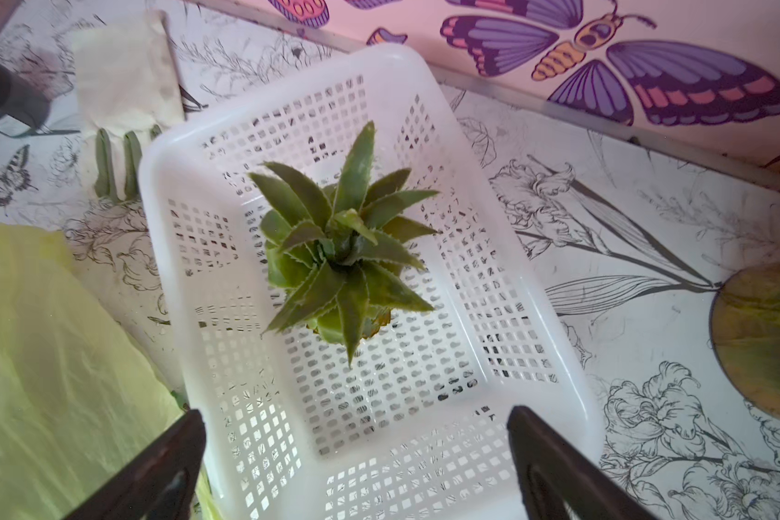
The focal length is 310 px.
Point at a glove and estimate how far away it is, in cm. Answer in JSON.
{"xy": [125, 73], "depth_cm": 40.2}
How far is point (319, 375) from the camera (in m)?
0.32
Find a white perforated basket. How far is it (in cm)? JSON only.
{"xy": [374, 446], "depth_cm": 30.2}
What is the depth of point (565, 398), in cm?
22.8
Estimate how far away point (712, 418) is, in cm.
30.0
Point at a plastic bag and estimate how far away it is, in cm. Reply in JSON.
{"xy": [45, 402], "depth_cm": 17.1}
